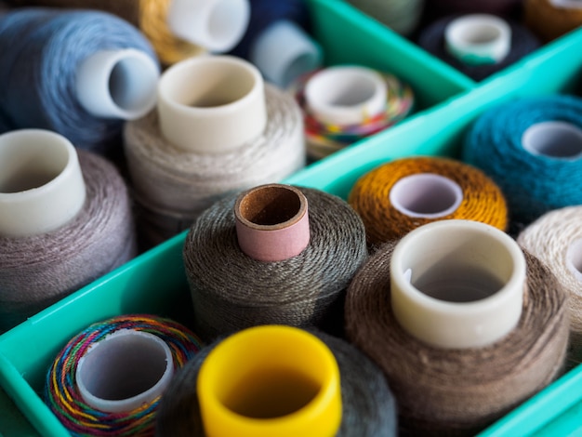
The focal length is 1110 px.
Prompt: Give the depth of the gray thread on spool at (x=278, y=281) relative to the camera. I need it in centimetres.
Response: Around 26.2 centimetres

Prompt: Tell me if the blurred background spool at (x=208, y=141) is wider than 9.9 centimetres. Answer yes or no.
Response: No

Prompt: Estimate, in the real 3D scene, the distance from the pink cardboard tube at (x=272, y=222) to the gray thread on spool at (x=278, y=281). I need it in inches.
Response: Around 0.7 inches

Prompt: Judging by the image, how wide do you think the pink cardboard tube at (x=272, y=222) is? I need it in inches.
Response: Around 0.7 inches

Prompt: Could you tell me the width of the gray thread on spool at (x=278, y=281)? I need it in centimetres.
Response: Around 4.3 centimetres

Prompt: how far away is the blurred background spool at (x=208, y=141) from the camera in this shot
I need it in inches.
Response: Around 12.1 inches

